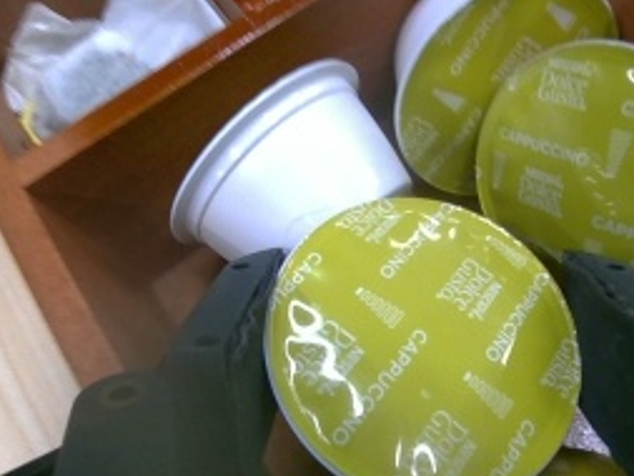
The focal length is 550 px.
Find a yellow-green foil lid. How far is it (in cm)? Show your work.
Pixel: (454, 422)
Edge pixels: (318, 459), (526, 251)
Size in pixels = √((526 − 318)² + (459 − 251)²) = 294 px
True size ≈ 4.2 cm
Depth = focal length × true size / size in pixels = 550 × 4.2 / 294 = 7.9 cm
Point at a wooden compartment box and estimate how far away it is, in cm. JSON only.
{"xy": [78, 191], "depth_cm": 10.7}
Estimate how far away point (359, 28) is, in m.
0.124
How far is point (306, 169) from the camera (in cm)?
10.4
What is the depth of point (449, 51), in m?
0.111
